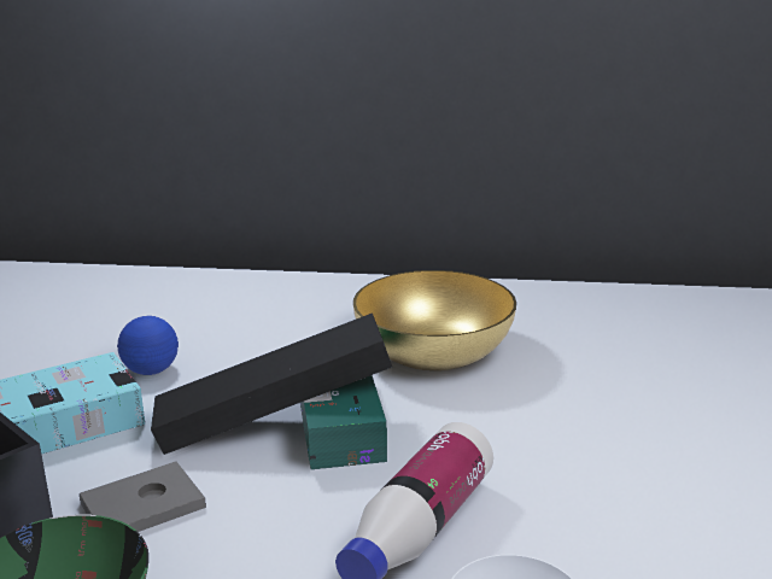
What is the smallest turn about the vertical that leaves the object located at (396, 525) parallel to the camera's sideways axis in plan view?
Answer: 60 deg
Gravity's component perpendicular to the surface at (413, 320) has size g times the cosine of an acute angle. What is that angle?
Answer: 41 deg
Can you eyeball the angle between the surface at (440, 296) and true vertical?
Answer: 28 deg
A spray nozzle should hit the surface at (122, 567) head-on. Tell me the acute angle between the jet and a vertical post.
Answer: 51 deg
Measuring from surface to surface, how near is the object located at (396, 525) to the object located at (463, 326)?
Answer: 4.7 in
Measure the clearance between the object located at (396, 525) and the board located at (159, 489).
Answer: 4.9 in
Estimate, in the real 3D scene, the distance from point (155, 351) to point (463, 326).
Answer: 11.6 in
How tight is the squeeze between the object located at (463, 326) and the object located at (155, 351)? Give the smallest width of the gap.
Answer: 6.4 in
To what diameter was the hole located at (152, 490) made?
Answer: 0.8 in
